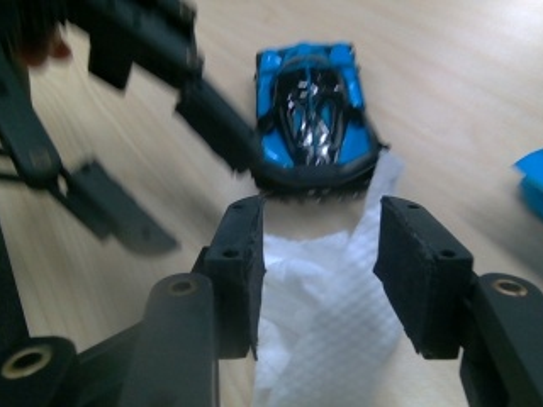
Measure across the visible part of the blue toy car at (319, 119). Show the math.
Real size ~ 5.7 cm
Edge pixels: (258, 119), (367, 119)
Size in pixels = 367 - 258 = 109 px
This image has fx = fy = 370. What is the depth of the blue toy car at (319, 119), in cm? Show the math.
Depth = focal length * real size / size in pixels = 370 * 5.7 / 109 = 19.3 cm
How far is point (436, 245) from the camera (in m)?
0.072
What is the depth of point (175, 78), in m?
0.146
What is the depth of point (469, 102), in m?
0.234
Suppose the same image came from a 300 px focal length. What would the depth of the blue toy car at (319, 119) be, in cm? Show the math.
Depth = focal length * real size / size in pixels = 300 * 5.7 / 109 = 15.7 cm
